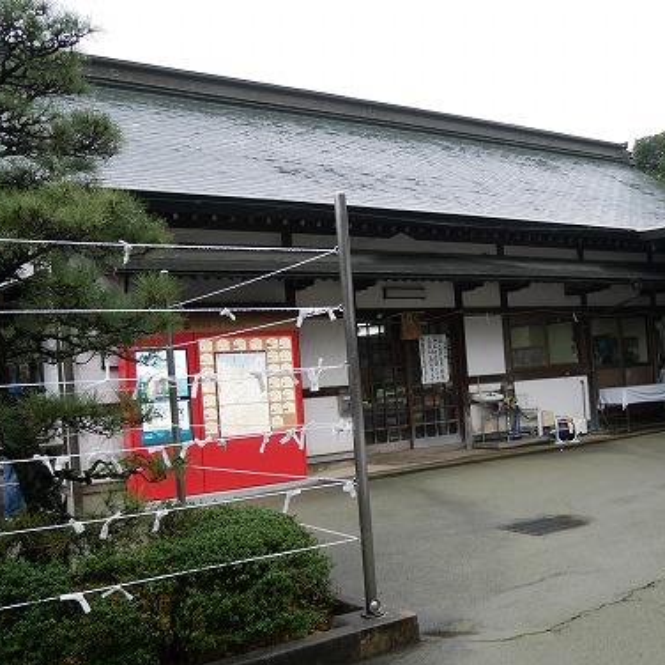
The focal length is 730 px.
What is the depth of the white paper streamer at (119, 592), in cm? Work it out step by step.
Endpoints: (100, 593), (134, 597)
Physical size ≈ 16.3 cm
Size in the image = sqrt((134 - 100)^2 + (597 - 593)^2) = 34 px
Depth = focal length * physical size / size in the image = 730 * 16.3 / 34 = 350.0 cm
